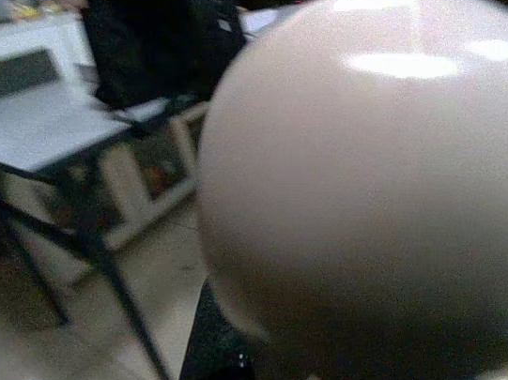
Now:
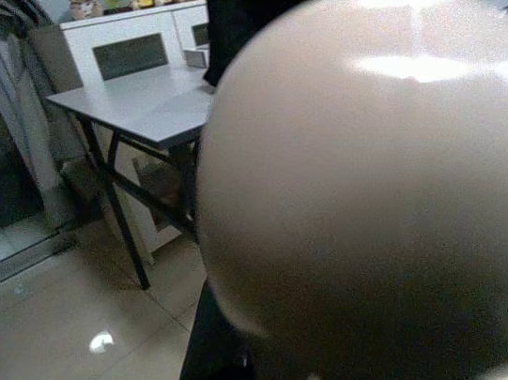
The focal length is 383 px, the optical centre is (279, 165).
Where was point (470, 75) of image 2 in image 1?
moved
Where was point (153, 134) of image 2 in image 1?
[29, 164]
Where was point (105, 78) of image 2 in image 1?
out of view
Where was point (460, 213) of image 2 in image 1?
moved
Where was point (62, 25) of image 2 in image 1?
out of view
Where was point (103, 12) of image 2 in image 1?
out of view
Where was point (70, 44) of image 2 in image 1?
out of view
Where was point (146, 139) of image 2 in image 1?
[20, 170]
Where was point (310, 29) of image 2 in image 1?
moved
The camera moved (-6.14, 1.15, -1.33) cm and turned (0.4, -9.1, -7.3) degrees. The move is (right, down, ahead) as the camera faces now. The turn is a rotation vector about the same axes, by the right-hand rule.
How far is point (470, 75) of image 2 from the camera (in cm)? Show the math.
Match in image 1: it moved, so can't triangulate
Depth by eye ≈ 8.5 cm
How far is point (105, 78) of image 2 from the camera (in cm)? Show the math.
Match in image 1: out of view, so can't triangulate
Depth by eye ≈ 105.6 cm
